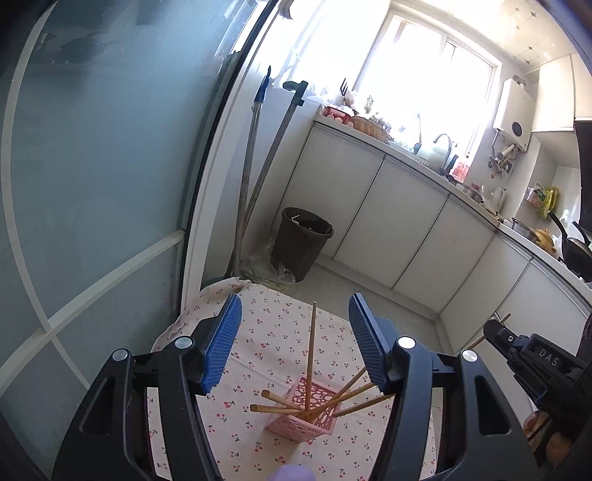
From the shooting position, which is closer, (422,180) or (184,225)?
(184,225)

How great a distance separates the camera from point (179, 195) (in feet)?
0.960

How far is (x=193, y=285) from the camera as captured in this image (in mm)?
435

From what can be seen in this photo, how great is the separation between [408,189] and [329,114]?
23.11 inches

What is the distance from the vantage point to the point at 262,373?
0.368m

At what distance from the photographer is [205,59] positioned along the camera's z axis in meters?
0.185

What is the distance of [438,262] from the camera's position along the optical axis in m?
1.109

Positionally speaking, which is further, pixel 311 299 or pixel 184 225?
pixel 311 299

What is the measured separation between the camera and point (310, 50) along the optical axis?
1.882ft

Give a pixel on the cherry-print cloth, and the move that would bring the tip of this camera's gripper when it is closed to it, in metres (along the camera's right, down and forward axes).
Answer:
[266,333], offset (-0.062, 0.161, 0.327)

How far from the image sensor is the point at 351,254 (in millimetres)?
1247

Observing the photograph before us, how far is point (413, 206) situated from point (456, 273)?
0.505 meters

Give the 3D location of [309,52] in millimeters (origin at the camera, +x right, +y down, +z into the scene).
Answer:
(46, -645, 580)

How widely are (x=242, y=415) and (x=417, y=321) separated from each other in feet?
4.151

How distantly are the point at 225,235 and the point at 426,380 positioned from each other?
2.439 feet

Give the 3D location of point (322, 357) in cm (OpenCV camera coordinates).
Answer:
(5.6, 24.9, 44.3)

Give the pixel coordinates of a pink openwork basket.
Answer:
[303, 418]

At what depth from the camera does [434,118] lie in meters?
1.347

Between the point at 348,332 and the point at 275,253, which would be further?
the point at 275,253
